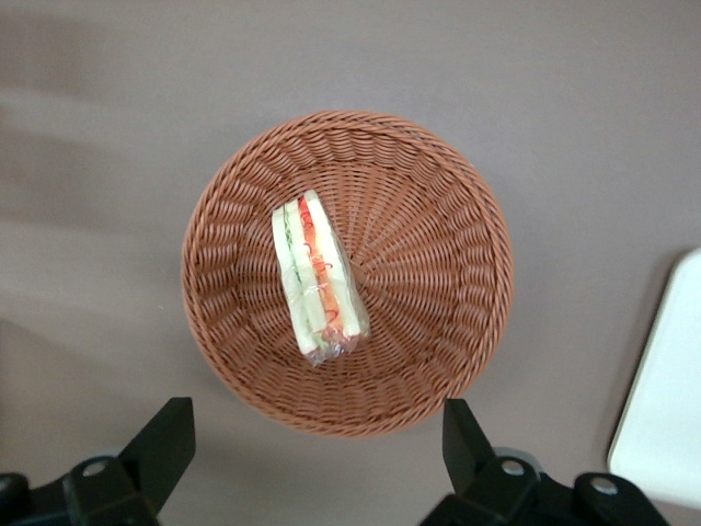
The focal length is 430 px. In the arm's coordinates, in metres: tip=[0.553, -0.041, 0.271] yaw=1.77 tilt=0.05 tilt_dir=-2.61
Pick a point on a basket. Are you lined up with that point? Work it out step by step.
Basket: at (417, 219)
Spot straight below the gripper: (339, 317)
Offset right in the image ≈ 0.071 m
Offset up in the image ≈ 0.069 m
Image right, in the arm's axes = (cos(yaw), sin(yaw)) = (cos(1.77), sin(1.77)) = (-0.198, 0.980)
Image up, in the arm's axes = (-sin(yaw), cos(yaw)) = (-0.980, -0.198)
Move = offset right × image right + offset up × image up = 0.071 × (-0.198, 0.980) + 0.069 × (-0.980, -0.198) = (-0.082, 0.056) m
Goal = tip + move = (0.553, -0.041) + (-0.082, 0.056) = (0.471, 0.015) m
Length of the move = √((-0.082)² + 0.056²) = 0.099 m
Lined up (within 0.02 m)? 0.099 ≥ 0.02, so no
